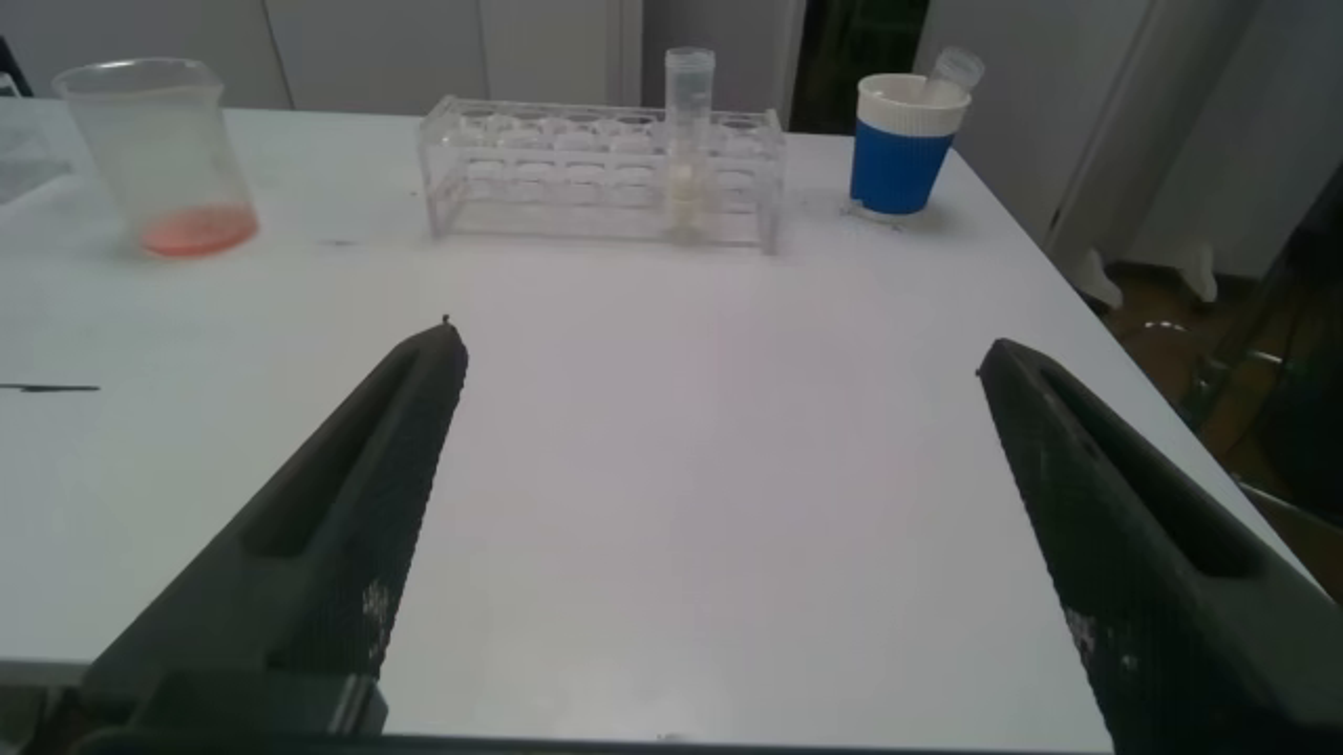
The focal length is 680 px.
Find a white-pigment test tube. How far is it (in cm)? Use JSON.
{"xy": [689, 143], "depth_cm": 43.9}
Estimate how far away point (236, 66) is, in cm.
128.8
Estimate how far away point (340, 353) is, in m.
0.365
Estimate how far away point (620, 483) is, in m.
0.300
